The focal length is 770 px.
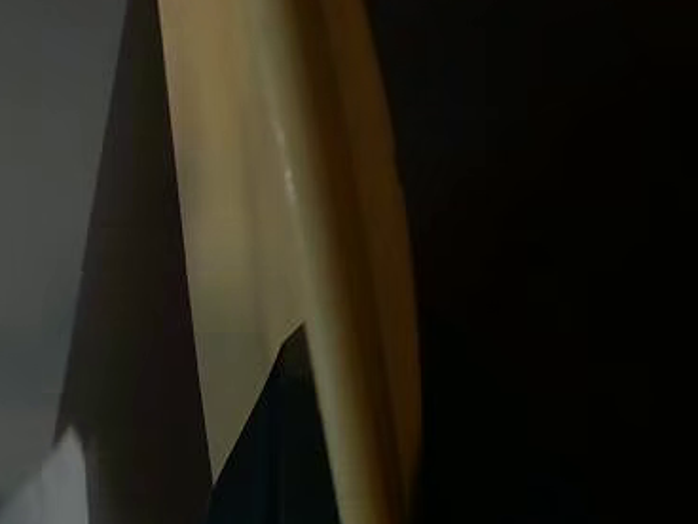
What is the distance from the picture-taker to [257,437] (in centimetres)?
7.1

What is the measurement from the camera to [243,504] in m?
0.07

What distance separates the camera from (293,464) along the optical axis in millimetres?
67

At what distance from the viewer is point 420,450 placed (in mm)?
71

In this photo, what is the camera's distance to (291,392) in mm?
72
